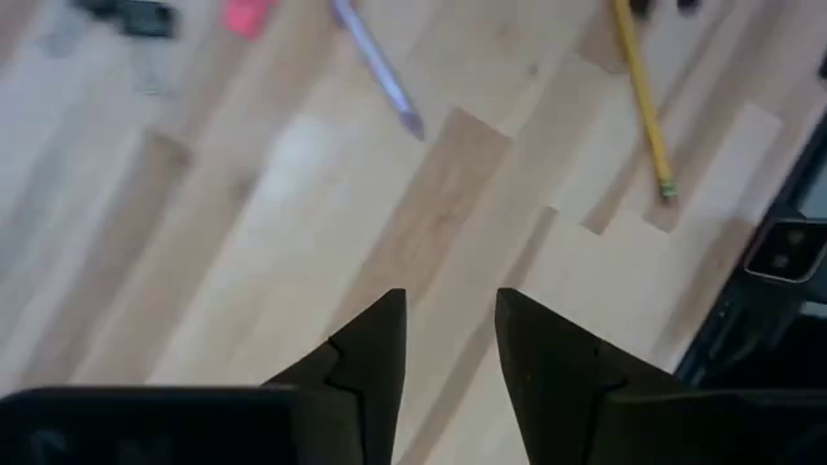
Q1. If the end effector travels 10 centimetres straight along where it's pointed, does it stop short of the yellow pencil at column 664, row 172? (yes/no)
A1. yes

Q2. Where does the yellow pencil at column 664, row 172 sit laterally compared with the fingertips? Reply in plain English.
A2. For the fingers to line up with the yellow pencil at column 664, row 172, the hand should shift 0.168 metres right.

